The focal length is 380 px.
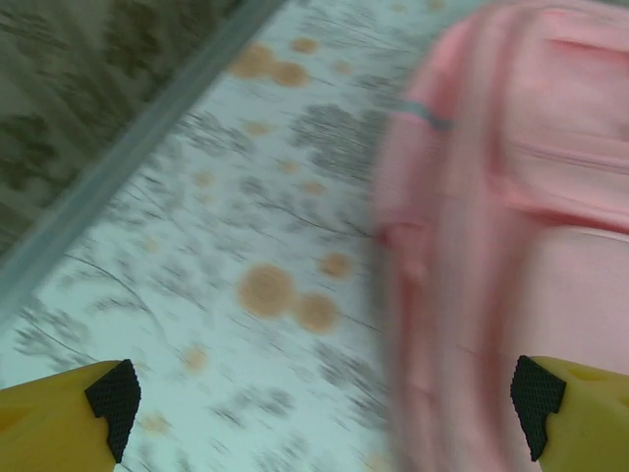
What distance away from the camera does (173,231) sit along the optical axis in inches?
11.63

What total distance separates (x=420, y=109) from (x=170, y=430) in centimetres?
27.1

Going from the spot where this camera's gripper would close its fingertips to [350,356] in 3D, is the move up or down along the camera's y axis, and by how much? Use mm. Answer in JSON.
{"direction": "down", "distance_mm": 49}

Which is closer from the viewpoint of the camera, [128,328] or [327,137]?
[128,328]

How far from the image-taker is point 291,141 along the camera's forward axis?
12.89 inches

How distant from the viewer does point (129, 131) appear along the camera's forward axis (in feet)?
1.079

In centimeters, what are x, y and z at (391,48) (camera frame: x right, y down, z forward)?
(7.1, -18.2, 36.8)

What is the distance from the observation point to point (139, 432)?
0.805ft

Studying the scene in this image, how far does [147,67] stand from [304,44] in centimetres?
15.5

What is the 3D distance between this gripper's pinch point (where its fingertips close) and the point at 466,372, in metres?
0.126

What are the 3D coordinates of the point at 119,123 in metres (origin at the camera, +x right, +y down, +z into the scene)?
(-0.195, -0.111, 0.373)

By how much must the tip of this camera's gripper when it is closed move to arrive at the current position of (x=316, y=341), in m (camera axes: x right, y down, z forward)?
(-0.002, 0.039, 0.175)

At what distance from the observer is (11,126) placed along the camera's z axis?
28.4 centimetres

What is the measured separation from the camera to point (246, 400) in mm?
254

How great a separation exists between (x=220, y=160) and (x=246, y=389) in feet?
0.592

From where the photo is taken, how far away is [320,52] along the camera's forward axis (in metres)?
0.364

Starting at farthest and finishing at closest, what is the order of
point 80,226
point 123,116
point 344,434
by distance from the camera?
point 123,116
point 80,226
point 344,434

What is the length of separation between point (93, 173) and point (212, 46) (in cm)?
16.3

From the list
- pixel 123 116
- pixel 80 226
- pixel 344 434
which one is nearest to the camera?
pixel 344 434

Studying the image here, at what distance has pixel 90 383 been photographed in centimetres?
7.8

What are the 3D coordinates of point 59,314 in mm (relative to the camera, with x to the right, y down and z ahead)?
(-185, 55, 271)

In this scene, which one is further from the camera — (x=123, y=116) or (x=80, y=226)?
(x=123, y=116)

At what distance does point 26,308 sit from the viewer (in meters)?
0.272

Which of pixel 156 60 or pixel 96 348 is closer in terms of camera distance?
pixel 96 348

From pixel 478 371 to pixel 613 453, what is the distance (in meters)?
0.135

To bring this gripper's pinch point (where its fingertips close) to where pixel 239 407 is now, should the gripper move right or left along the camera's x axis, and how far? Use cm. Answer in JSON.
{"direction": "left", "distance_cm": 5.4}

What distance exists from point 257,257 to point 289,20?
0.814 feet
